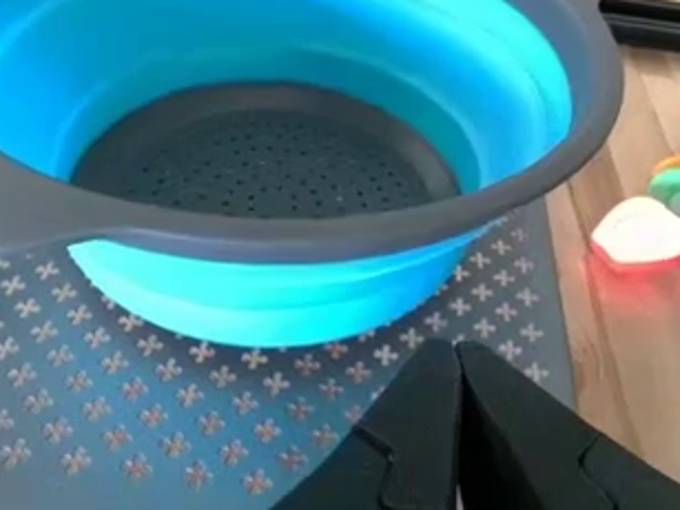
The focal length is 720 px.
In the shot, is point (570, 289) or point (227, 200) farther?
point (570, 289)

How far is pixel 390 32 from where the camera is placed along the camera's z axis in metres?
0.288

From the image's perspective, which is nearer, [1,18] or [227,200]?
[1,18]

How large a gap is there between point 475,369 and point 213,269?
9.1 centimetres

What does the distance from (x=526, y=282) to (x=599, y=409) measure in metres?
0.187

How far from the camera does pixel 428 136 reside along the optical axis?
290 millimetres

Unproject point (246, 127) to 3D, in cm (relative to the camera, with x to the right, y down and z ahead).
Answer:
(-3.7, -5.2, 29.5)

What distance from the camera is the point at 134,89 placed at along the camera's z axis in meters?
0.286

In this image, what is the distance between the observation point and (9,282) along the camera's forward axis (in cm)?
24.7

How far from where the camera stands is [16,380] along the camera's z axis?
0.727ft

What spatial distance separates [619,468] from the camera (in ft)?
0.216

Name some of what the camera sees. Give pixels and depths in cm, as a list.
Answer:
- blue bowl (253, 67): 30.5 cm
- perforated rack (7, 413): 21.3 cm

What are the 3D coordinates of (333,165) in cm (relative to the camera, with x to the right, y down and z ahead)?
(-0.2, -3.5, 28.4)

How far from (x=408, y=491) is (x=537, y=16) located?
213 millimetres

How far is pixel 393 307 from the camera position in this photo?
0.215 metres

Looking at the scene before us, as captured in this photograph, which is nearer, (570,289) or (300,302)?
(300,302)

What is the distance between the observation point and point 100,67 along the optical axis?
27.2 centimetres

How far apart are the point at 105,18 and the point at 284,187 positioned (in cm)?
8.9
